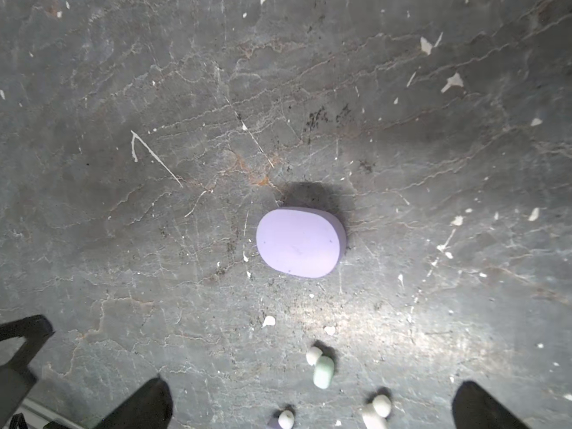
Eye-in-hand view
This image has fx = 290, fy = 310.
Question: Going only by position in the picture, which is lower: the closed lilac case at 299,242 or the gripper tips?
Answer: the gripper tips

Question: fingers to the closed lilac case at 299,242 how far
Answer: 101 mm

